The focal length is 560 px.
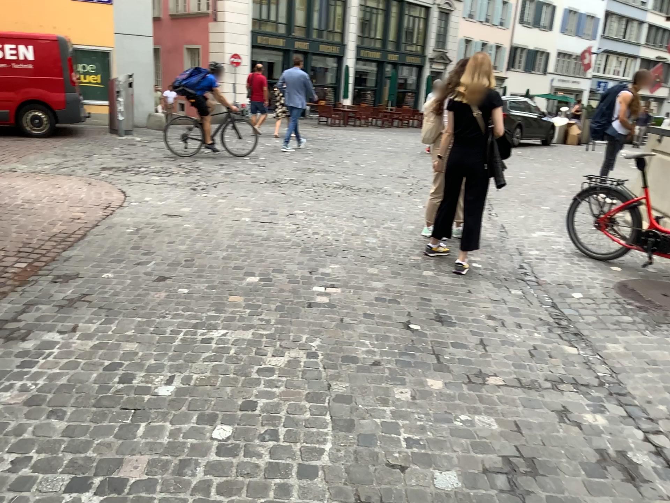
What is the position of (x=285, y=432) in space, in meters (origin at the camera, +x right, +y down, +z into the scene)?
(-0.19, 0.75, 2.33)

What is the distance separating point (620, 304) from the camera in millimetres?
4062

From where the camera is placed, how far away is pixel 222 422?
2.37 meters

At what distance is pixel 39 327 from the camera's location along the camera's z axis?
3152 mm

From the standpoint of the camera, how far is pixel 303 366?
2863mm

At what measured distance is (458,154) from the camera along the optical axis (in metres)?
4.39

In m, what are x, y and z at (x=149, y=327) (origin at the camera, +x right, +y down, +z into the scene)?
(-1.04, 0.44, 3.21)

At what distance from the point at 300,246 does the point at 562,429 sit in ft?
9.23

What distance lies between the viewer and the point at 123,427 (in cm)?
231

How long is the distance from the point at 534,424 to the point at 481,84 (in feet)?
8.76

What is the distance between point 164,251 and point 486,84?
9.38 feet

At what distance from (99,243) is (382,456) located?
11.0ft

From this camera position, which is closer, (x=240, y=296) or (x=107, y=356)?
(x=107, y=356)

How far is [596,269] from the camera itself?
15.6ft

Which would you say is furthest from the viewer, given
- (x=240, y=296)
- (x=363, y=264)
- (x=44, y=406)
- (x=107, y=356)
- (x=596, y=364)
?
(x=363, y=264)

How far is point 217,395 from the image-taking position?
2.56 m

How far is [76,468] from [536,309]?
3030 millimetres

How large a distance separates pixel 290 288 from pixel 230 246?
3.52 feet

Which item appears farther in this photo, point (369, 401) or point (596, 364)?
point (596, 364)

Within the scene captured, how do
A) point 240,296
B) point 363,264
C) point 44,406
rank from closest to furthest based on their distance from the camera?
point 44,406 < point 240,296 < point 363,264

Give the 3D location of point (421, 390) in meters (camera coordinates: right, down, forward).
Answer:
(0.45, 0.68, 2.73)

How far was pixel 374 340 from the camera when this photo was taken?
322cm
